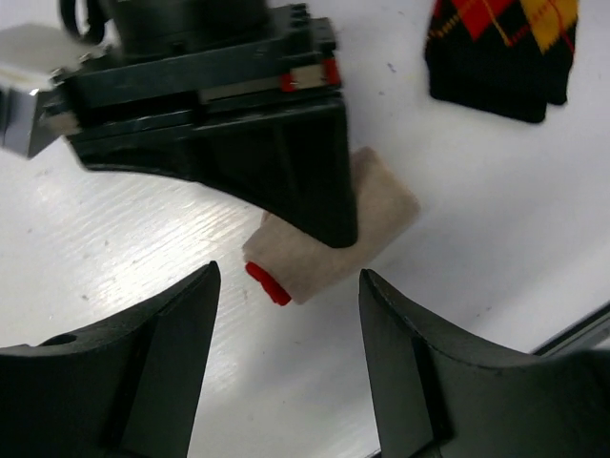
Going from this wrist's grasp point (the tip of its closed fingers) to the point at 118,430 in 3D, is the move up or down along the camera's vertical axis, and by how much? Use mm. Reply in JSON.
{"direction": "down", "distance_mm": 21}

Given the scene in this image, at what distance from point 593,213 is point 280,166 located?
0.613ft

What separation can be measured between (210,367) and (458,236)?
0.527ft

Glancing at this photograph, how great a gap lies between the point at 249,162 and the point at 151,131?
0.037m

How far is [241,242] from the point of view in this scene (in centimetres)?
21.4

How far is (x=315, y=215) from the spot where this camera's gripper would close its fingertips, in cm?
3.1

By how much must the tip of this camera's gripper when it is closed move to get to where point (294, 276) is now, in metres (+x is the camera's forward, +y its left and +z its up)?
(0.034, -0.002, -0.004)

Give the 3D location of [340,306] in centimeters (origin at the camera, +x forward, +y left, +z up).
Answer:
(21.2, -2.1, -4.3)

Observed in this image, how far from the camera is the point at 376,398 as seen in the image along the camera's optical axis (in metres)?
0.115

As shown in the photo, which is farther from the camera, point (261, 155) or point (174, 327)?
point (261, 155)

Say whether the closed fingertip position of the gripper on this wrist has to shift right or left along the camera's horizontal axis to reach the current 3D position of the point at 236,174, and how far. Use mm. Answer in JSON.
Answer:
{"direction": "left", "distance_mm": 21}

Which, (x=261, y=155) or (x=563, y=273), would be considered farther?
(x=563, y=273)

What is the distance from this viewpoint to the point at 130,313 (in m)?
0.095

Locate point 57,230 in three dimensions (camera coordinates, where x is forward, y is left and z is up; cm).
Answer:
(21.6, 14.4, 0.1)

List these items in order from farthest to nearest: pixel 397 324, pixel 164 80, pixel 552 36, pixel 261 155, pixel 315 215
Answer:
pixel 552 36
pixel 315 215
pixel 261 155
pixel 164 80
pixel 397 324

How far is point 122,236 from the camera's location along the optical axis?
215mm

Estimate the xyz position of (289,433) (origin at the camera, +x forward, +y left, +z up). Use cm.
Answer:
(21.1, 0.8, -11.5)

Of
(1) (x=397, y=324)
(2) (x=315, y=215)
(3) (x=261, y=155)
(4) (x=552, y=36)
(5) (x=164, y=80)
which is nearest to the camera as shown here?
(1) (x=397, y=324)

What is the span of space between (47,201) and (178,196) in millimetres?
78

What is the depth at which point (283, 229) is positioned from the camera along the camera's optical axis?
0.603ft

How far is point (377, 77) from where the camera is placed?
0.706 ft

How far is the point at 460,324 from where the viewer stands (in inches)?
8.30

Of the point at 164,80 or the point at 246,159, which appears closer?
the point at 164,80

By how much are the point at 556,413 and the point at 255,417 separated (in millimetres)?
201

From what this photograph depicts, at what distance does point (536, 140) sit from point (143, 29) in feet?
0.683

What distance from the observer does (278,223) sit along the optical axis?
18.5 centimetres

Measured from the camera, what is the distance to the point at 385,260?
212 millimetres
